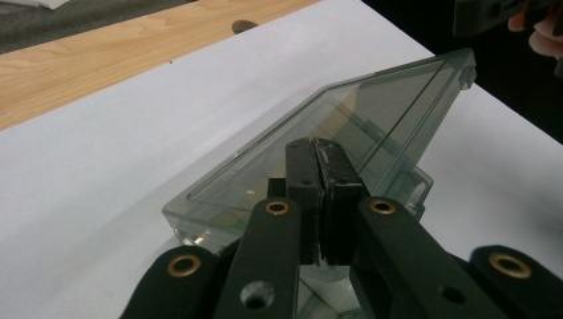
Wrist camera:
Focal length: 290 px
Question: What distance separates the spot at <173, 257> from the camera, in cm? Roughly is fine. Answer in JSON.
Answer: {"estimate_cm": 6}

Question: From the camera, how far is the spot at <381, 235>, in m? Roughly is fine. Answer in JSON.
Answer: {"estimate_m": 0.06}

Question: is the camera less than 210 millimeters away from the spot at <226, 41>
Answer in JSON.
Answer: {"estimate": false}

